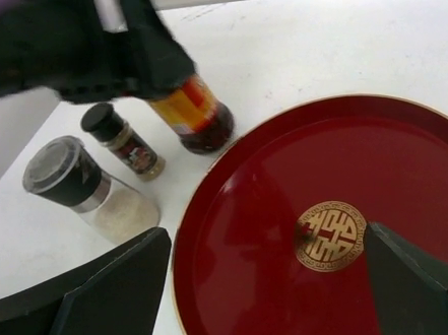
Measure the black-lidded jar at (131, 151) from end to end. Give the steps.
Actual size ≈ 10.8 cm
Endpoints: (89, 109), (156, 176)
Size in the image = √((156 − 89)² + (176 − 109)²) = 95 px
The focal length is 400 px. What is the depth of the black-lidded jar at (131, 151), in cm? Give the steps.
Distance from the camera = focal length × actual size / size in the image = 400 × 10.8 / 95 = 45.5 cm
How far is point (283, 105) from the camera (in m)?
0.485
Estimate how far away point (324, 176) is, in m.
0.403
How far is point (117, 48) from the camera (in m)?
0.295
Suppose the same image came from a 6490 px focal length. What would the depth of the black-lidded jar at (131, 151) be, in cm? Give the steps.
Distance from the camera = focal length × actual size / size in the image = 6490 × 10.8 / 95 = 737.8 cm
